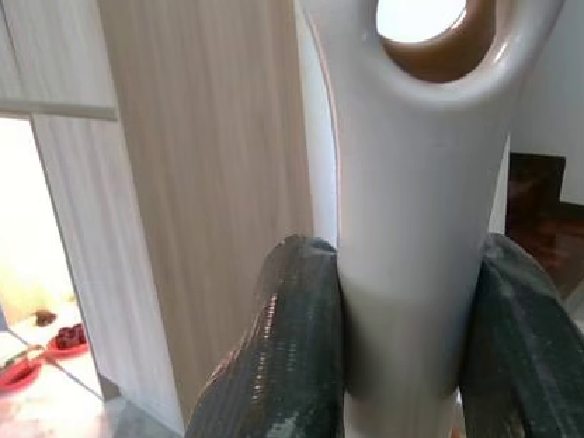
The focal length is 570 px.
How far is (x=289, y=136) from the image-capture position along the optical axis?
4.238 ft

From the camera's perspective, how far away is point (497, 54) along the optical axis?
2.50 inches

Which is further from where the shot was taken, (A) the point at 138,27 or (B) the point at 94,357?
(B) the point at 94,357

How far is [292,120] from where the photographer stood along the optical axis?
1.291 meters

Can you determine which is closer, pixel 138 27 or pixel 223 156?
pixel 138 27

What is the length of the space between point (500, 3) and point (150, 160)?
104.4 centimetres

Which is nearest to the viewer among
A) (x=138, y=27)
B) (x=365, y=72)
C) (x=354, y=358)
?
(x=365, y=72)

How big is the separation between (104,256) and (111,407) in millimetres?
476

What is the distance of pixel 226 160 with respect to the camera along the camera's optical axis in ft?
3.877

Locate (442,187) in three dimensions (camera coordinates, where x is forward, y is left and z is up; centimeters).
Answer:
(6.6, -1.8, 0.4)

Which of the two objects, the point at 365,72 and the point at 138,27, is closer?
the point at 365,72

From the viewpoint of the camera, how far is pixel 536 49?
0.209 feet

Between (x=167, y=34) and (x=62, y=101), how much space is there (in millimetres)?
259

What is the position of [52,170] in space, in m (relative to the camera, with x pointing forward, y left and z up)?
(1.266, 0.501, 0.101)

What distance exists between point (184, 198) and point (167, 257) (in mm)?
118

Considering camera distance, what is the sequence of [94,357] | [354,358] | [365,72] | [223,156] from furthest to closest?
[94,357], [223,156], [354,358], [365,72]

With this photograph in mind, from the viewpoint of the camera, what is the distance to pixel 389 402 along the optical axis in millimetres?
86

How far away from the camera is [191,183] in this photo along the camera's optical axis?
3.715 feet

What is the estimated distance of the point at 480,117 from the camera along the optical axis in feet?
0.208

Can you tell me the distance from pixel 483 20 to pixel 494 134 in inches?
0.54

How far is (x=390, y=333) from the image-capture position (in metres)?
0.078

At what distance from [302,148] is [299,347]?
1.274 meters

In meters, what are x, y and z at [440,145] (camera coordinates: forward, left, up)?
(0.064, -0.017, 0.008)
